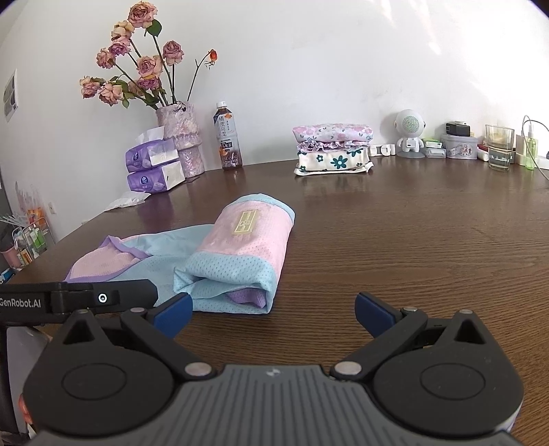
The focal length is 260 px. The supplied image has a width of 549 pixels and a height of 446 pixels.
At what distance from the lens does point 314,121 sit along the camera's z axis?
696 millimetres

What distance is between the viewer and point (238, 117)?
29.10 inches

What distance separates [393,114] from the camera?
627 mm

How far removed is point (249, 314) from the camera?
0.628 feet

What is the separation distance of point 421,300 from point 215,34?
86.8 centimetres

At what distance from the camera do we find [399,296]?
0.179 meters

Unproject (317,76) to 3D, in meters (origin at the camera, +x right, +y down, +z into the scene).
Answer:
(0.123, -0.446, 0.631)

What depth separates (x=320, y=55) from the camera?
599 millimetres

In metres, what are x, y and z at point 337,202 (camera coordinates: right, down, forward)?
(0.094, -0.044, 0.375)

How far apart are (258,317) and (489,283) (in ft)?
0.654

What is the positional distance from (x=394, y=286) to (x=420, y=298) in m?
0.025

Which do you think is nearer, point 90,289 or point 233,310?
point 90,289

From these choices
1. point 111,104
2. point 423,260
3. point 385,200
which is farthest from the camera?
point 111,104

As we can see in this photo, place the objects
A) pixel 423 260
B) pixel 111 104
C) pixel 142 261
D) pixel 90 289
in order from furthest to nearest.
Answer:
pixel 111 104 → pixel 142 261 → pixel 423 260 → pixel 90 289

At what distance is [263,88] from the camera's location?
682mm

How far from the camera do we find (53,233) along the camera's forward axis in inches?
53.66

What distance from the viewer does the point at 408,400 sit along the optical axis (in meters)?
0.040

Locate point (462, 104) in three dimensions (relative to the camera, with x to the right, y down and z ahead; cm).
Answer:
(56.2, -38.0, 54.1)

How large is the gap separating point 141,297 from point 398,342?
144mm

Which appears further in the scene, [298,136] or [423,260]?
[298,136]

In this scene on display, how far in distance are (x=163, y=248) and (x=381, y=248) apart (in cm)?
26.4

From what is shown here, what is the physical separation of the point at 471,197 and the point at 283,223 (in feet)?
1.023

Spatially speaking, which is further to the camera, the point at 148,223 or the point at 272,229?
the point at 148,223
